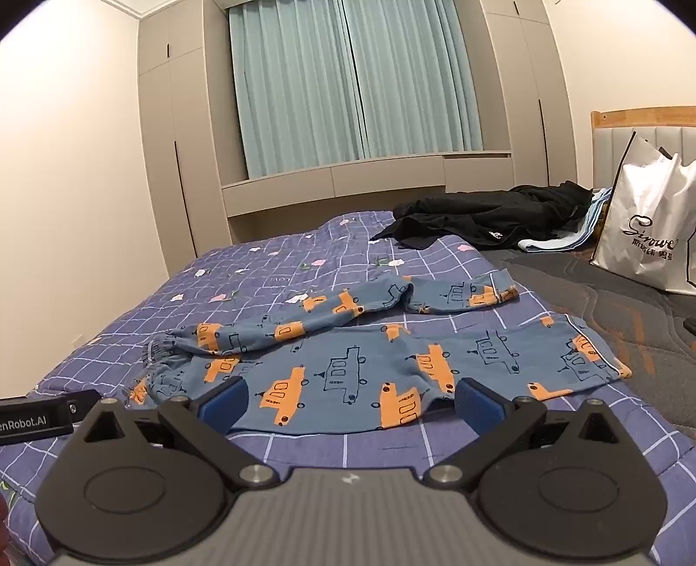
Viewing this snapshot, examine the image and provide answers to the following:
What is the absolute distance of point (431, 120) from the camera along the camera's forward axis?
6.701 ft

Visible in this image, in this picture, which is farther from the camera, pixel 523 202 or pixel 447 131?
pixel 447 131

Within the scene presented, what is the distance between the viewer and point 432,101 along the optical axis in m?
1.98

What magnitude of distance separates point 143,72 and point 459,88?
2319 mm

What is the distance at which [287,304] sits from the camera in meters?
0.63

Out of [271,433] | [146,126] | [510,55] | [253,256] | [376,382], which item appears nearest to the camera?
[271,433]

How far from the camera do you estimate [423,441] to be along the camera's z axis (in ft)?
0.81

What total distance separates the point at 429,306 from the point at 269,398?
0.27 m

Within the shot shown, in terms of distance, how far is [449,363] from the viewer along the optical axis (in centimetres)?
34.9

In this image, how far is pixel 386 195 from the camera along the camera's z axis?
1903 millimetres

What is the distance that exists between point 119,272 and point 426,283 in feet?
5.77

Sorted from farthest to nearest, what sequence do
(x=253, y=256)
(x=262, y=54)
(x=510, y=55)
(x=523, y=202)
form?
1. (x=262, y=54)
2. (x=510, y=55)
3. (x=253, y=256)
4. (x=523, y=202)

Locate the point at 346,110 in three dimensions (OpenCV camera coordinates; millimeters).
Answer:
(-49, -1384, 2039)

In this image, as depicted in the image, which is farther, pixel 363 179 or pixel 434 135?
pixel 434 135

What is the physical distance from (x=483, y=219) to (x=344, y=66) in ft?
5.95

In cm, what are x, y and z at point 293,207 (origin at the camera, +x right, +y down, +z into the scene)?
(-38.8, -62.0, 201.0)

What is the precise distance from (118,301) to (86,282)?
0.26 m

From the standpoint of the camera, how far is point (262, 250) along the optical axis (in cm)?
122.4

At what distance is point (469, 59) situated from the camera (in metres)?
1.83

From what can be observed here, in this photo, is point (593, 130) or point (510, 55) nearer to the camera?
point (593, 130)

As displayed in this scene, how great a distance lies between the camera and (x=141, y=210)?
171.8 cm

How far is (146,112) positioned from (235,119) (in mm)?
699

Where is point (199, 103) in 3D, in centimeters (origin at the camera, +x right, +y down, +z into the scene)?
(-97.5, -126.3, 159.7)
